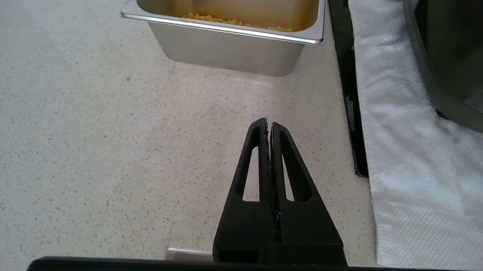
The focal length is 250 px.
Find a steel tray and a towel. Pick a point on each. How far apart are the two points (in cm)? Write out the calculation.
Steel tray: at (234, 48), depth ≈ 28.5 cm
Towel: at (400, 151), depth ≈ 27.4 cm
Difference across the image ≈ 22.2 cm
Depth difference = 28.5 - 27.4 = 1.1 cm
Straight-line distance = √(difference across the image² + depth difference²) = √(22.2² + 1.1²) = 22.2 cm
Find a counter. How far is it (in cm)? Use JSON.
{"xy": [94, 132], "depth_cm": 29.4}
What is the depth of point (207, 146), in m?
0.284
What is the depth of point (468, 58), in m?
0.256
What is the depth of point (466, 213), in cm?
24.7
